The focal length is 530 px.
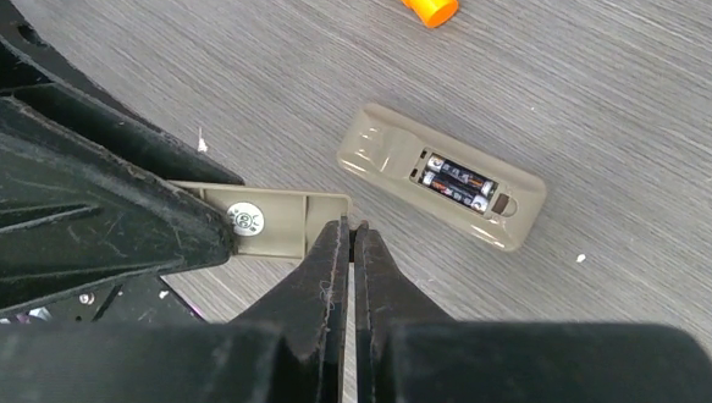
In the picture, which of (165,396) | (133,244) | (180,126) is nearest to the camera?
(165,396)

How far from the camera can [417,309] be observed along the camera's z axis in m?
0.087

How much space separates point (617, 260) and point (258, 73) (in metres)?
0.275

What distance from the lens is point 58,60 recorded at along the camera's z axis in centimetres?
15.7

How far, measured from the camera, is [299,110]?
38.0 cm

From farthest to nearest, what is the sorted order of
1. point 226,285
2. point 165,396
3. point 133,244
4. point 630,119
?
point 226,285 > point 630,119 > point 133,244 > point 165,396

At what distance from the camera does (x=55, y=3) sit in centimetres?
46.6

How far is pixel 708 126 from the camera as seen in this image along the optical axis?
0.977 ft

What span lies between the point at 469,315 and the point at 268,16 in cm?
26.0

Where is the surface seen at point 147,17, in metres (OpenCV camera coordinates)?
(-0.173, -0.153, 0.432)

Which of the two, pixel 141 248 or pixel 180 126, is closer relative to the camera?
pixel 141 248

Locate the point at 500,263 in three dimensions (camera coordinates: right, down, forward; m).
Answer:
(0.089, 0.038, 0.328)

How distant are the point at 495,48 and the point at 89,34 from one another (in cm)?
34.2

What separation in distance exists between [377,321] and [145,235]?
8.7cm

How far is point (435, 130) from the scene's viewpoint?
0.348 meters

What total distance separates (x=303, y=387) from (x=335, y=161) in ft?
1.062

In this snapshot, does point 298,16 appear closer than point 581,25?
No

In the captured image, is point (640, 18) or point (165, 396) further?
point (640, 18)

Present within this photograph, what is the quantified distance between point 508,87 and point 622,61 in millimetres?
68

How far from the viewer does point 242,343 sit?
0.035 m

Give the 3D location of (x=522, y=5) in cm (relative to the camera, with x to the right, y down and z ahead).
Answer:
(10.8, -12.8, 33.7)

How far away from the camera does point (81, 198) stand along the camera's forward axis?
0.137m

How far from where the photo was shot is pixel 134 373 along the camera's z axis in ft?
0.107
